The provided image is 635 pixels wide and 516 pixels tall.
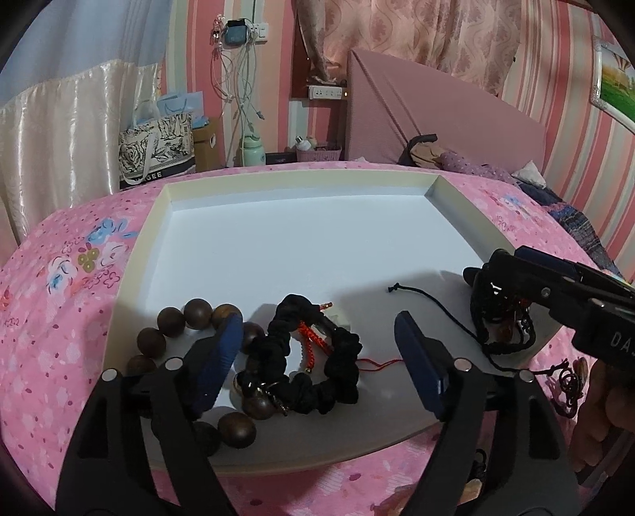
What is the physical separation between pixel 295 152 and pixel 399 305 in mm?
1018

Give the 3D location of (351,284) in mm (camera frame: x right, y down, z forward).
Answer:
(25, 23, 180)

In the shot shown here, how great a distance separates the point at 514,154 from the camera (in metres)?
1.225

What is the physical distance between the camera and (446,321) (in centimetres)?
16.0

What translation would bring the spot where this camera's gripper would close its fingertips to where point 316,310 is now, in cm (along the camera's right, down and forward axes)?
(0.0, -0.1, 1.4)

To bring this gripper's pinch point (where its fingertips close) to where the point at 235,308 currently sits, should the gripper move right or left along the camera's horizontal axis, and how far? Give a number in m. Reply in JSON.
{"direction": "left", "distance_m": 0.049}

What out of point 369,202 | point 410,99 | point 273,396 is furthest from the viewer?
point 410,99

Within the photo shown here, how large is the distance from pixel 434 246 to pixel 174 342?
0.769 feet

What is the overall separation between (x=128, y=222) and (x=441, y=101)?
52.36 inches

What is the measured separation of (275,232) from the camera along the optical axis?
0.217m

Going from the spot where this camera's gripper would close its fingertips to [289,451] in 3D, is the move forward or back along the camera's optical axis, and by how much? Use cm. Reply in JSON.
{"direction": "back", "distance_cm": 3.7}

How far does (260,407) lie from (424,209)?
10.44 inches

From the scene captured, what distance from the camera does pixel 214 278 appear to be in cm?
17.2

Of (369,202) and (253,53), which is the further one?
(253,53)

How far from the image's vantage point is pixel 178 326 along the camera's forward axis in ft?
0.415

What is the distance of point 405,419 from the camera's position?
108 millimetres

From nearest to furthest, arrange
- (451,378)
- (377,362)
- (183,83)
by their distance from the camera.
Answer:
(451,378)
(377,362)
(183,83)

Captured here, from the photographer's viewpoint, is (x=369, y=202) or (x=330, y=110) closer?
(x=369, y=202)

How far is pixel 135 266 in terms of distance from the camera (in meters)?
0.140

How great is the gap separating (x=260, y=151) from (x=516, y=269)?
1012 millimetres

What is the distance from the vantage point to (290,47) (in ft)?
2.398

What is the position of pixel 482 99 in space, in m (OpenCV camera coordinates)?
(0.969, -0.908, 0.981)

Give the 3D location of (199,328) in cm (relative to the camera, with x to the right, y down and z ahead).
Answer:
(-7.2, 4.6, 13.3)

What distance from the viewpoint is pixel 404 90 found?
87.6cm

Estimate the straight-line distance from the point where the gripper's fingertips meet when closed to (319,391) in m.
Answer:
0.040

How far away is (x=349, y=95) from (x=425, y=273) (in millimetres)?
939

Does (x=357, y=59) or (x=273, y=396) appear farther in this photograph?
(x=357, y=59)
